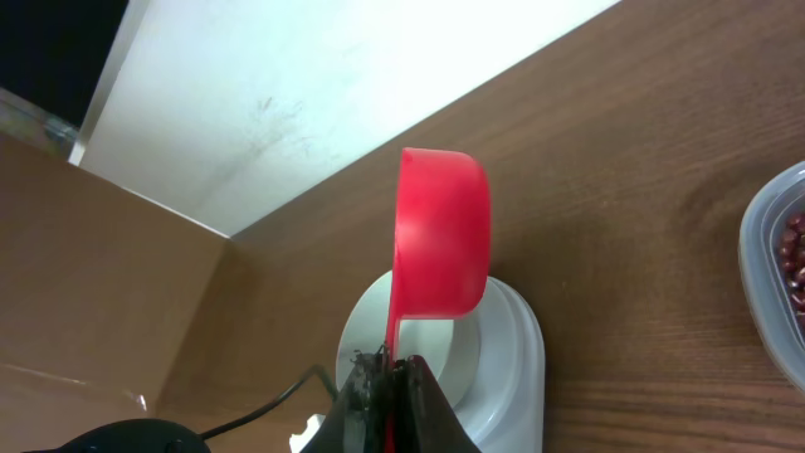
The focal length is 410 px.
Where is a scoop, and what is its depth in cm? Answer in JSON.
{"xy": [440, 269], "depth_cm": 10.5}
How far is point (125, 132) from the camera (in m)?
0.783
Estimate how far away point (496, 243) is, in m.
0.387
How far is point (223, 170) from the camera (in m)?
0.822
